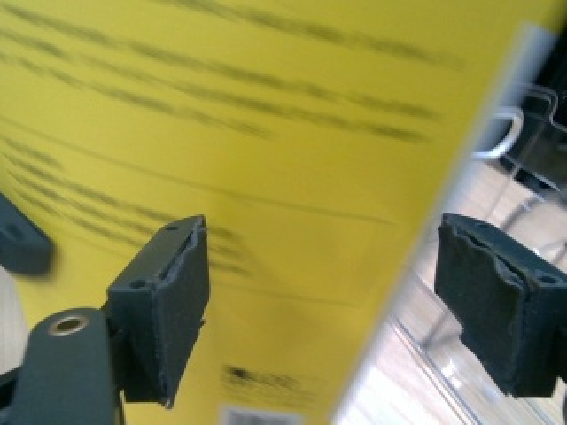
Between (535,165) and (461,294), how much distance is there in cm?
26.2

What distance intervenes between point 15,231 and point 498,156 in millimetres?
300

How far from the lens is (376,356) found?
0.24 meters

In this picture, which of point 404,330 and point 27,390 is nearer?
point 27,390

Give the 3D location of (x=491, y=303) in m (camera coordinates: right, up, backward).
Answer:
(0.042, -0.018, -0.076)

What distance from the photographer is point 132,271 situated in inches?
2.75

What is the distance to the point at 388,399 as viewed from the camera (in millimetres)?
222

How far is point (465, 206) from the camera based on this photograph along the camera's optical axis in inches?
16.08

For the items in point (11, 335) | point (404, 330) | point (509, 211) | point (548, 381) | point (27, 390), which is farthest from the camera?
point (509, 211)

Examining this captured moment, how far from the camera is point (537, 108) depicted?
26.9 cm

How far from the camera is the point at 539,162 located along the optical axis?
289 mm

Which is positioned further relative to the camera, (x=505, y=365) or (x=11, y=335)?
(x=11, y=335)

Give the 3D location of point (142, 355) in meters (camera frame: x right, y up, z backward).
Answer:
(-0.025, -0.025, -0.068)

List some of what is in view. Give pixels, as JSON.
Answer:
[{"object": "blurred yellow cover", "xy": [225, 133]}]

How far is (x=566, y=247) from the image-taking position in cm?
26.9

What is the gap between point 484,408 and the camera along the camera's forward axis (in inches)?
8.91

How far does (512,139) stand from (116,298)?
0.30m
